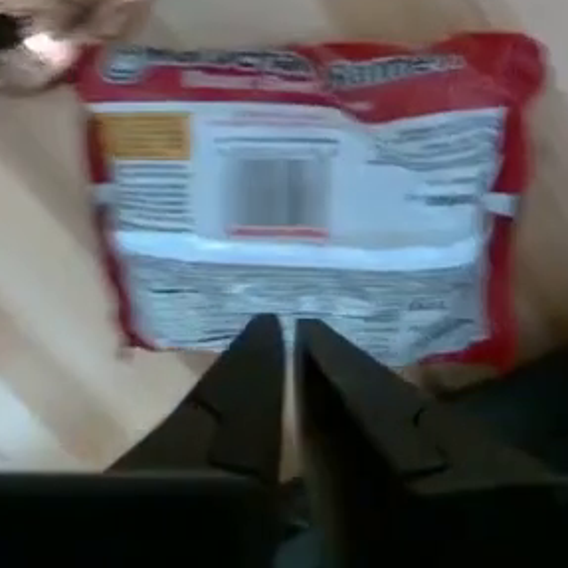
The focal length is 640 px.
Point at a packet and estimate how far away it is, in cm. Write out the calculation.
Location: (311, 169)
Opposite edges: (99, 200), (517, 200)
Size in pixels = 517 - 99 = 418 px
Real size: about 12.3 cm
Distance from the camera = focal length * real size / size in pixels = 640 * 12.3 / 418 = 18.8 cm
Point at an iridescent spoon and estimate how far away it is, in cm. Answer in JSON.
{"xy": [46, 6], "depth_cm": 20.8}
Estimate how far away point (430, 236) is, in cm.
18.3
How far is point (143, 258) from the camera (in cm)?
20.4
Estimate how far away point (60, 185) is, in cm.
24.7
